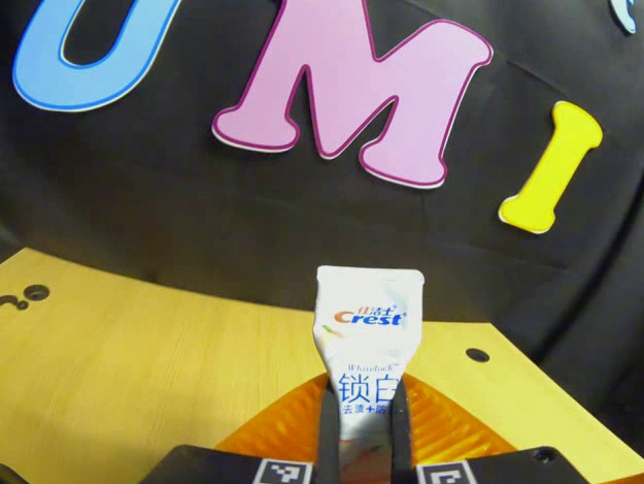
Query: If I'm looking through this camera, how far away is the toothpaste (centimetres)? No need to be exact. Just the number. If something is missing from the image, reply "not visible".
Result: 13
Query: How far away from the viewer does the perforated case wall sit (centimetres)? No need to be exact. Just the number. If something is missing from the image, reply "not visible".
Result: not visible
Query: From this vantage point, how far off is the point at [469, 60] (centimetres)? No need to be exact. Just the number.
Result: 39
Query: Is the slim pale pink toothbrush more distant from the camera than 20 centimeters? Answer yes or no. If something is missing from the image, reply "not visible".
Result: not visible
